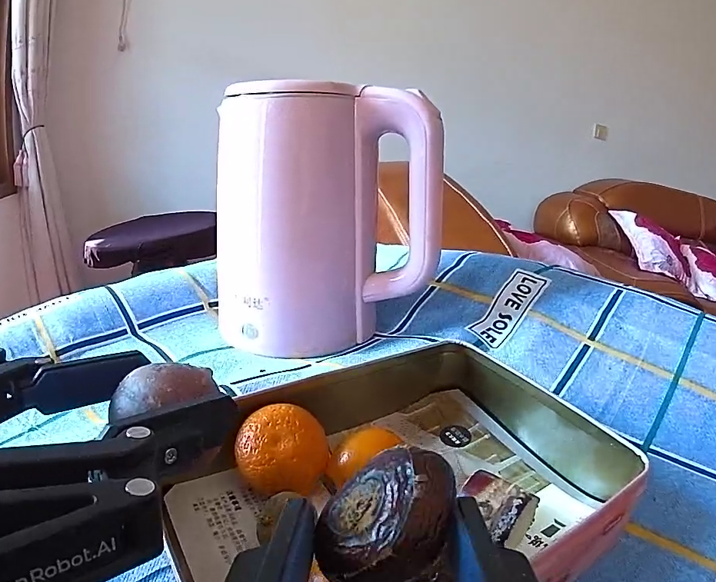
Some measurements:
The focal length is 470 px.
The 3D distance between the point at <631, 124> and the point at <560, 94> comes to 532 mm.
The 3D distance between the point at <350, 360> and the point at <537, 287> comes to 179 mm.
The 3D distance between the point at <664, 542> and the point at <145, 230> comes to 1905 mm.
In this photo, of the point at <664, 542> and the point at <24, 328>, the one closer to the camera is the point at <664, 542>.
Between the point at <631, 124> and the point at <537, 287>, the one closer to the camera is the point at <537, 287>.
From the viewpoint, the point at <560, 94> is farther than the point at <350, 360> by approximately 1904 mm.
